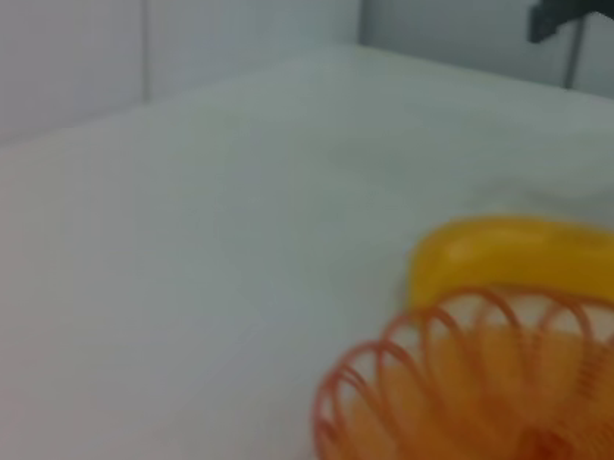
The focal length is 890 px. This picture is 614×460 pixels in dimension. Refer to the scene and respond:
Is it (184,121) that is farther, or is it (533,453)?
(184,121)

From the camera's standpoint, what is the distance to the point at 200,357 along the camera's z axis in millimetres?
411

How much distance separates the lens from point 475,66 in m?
0.98

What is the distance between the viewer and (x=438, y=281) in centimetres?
46.6

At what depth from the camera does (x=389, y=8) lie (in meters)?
1.01

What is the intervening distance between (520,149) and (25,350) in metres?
0.45

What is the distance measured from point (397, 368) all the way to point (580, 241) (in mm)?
187

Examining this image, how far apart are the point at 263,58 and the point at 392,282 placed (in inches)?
17.09

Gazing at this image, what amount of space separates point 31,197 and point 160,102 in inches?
8.58

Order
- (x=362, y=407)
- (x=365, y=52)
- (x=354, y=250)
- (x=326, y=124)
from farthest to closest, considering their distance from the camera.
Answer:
(x=365, y=52)
(x=326, y=124)
(x=354, y=250)
(x=362, y=407)

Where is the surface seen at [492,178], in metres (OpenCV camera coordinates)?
(0.138, -0.038, 0.656)

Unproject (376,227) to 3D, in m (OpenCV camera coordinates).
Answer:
(0.044, -0.002, 0.558)

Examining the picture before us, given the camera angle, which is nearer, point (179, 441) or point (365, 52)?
point (179, 441)

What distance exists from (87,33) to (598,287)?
1.313 ft

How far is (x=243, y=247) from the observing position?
51.6cm

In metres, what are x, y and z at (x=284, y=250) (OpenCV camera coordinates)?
(-0.013, 0.012, 0.517)

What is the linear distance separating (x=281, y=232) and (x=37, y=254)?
0.14m

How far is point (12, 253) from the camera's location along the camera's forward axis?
48.7 cm

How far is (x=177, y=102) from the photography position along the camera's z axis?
751mm

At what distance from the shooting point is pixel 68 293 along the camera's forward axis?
454mm

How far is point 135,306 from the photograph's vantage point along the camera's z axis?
44.7 centimetres

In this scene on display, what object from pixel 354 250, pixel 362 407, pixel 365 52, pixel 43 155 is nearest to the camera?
pixel 362 407

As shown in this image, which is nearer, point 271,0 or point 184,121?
point 184,121
